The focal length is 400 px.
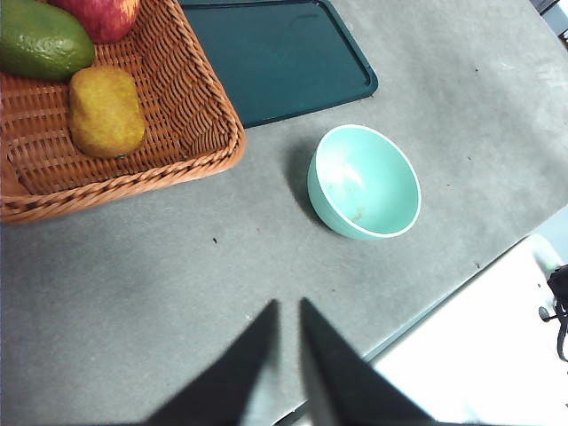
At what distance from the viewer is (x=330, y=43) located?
526 mm

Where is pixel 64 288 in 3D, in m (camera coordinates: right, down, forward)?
(-0.162, 0.054, 0.290)

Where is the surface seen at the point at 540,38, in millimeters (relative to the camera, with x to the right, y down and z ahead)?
(515, -361, 831)

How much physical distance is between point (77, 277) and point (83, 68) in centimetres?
16.3

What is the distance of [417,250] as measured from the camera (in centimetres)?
45.4

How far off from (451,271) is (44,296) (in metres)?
0.398

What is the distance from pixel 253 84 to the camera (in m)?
0.439

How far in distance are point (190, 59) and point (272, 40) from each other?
0.547 feet

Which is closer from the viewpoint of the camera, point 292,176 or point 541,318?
point 292,176

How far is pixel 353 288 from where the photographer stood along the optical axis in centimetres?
39.7

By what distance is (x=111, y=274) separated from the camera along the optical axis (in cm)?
30.7

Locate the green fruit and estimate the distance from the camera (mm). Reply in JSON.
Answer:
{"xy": [40, 39], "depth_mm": 293}

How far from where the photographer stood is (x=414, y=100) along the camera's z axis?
1.837 feet

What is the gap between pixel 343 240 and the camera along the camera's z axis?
0.416m

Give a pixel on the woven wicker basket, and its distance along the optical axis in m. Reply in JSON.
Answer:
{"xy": [192, 146], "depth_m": 0.359}

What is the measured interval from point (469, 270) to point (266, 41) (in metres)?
0.360

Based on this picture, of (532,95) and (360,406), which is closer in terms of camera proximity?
(360,406)

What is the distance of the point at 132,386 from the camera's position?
0.285 metres

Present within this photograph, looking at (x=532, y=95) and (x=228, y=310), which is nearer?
(x=228, y=310)
